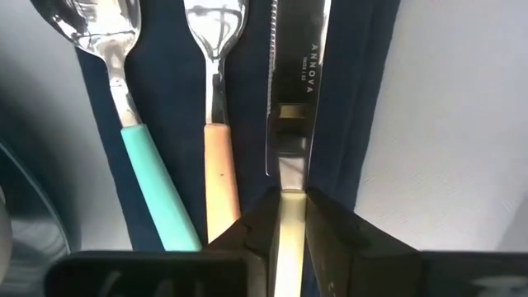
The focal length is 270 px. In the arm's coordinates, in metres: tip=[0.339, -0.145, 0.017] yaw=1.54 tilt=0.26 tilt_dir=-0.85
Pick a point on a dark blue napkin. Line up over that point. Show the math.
Dark blue napkin: pixel (166, 64)
Where the gripper would land: (291, 196)
Gap right in the image: about -0.052 m
Gap up in the image: about 0.047 m
Image right, in the arm's axes = (cos(yaw), sin(yaw)) = (cos(1.54), sin(1.54)) = (0.031, 1.000)
Image up, in the arm's axes = (-sin(yaw), cos(yaw)) = (-1.000, 0.031)
Move = gap right * image right + gap up * image up = -0.052 * (0.031, 1.000) + 0.047 * (-1.000, 0.031) = (-0.049, -0.051) m
New position = tip + move = (0.339, -0.145) + (-0.049, -0.051) = (0.290, -0.196) m
Length of the move = sqrt((-0.049)^2 + (-0.051)^2) = 0.071 m
Lined up before moving (within 0.02 m)? 0.071 >= 0.02, so no
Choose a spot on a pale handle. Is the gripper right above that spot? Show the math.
Pale handle: pixel (223, 209)
Where the gripper would land: (291, 196)
Gap right in the image: about -0.028 m
Gap up in the image: about -0.007 m
Image right, in the arm's axes = (cos(yaw), sin(yaw)) = (cos(1.54), sin(1.54)) = (0.031, 1.000)
Image up, in the arm's axes = (-sin(yaw), cos(yaw)) = (-1.000, 0.031)
Move = gap right * image right + gap up * image up = -0.028 * (0.031, 1.000) + (-0.007) * (-1.000, 0.031) = (0.006, -0.028) m
New position = tip + move = (0.339, -0.145) + (0.006, -0.028) = (0.345, -0.173) m
Length of the move = sqrt(0.006^2 + (-0.028)^2) = 0.029 m
Lined up (within 0.02 m)? 0.029 >= 0.02, so no
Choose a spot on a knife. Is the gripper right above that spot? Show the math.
Knife: pixel (295, 25)
Where the gripper would land: (291, 196)
Gap right in the image: about -0.004 m
Gap up in the image: about 0.062 m
Image right, in the arm's axes = (cos(yaw), sin(yaw)) = (cos(1.54), sin(1.54)) = (0.031, 1.000)
Image up, in the arm's axes = (-sin(yaw), cos(yaw)) = (-1.000, 0.031)
Move = gap right * image right + gap up * image up = -0.004 * (0.031, 1.000) + 0.062 * (-1.000, 0.031) = (-0.062, -0.002) m
New position = tip + move = (0.339, -0.145) + (-0.062, -0.002) = (0.277, -0.147) m
Length of the move = sqrt((-0.062)^2 + (-0.002)^2) = 0.062 m
Lined up (within 0.02 m)? 0.062 >= 0.02, so no
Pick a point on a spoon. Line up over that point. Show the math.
Spoon: pixel (97, 23)
Where the gripper would land: (291, 196)
Gap right in the image: about -0.072 m
Gap up in the image: about 0.062 m
Image right, in the arm's axes = (cos(yaw), sin(yaw)) = (cos(1.54), sin(1.54)) = (0.031, 1.000)
Image up, in the arm's axes = (-sin(yaw), cos(yaw)) = (-1.000, 0.031)
Move = gap right * image right + gap up * image up = -0.072 * (0.031, 1.000) + 0.062 * (-1.000, 0.031) = (-0.064, -0.070) m
New position = tip + move = (0.339, -0.145) + (-0.064, -0.070) = (0.275, -0.215) m
Length of the move = sqrt((-0.064)^2 + (-0.070)^2) = 0.095 m
Lined up before moving (within 0.02 m)? 0.095 >= 0.02, so no
